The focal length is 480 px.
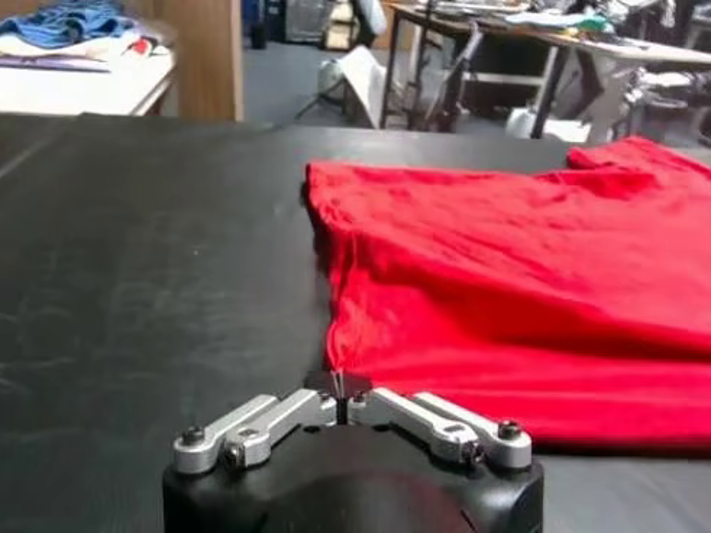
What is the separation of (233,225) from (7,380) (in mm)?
185

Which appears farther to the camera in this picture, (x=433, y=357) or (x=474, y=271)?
(x=474, y=271)

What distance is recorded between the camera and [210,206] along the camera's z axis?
37.7 cm

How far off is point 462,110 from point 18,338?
151.15 inches

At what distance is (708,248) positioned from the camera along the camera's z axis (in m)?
0.41

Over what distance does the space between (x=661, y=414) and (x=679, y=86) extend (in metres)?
1.65

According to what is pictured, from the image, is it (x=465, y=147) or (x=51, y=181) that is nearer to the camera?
(x=51, y=181)

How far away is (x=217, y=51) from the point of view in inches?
36.61

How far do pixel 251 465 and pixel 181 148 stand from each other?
400 mm

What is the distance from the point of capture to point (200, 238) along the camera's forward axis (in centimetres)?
33.5

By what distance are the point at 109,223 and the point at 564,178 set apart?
16.66 inches

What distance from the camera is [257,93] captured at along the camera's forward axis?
11.962 feet

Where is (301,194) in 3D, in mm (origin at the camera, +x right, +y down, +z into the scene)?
(-48, -63, 414)

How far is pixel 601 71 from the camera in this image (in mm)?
2706

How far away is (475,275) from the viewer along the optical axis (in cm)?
29.4

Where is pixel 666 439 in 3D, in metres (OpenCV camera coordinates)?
(0.143, 0.080, 0.230)

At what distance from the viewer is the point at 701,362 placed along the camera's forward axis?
27.4cm

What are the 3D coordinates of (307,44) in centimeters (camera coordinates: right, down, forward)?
(-56.7, -259.2, 551.3)

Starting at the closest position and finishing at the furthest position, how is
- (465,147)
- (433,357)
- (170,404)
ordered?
(170,404), (433,357), (465,147)

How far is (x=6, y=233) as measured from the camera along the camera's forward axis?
1.015 feet

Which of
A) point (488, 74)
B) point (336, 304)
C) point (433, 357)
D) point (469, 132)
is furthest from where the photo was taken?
point (488, 74)

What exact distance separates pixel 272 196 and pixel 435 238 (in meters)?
0.14
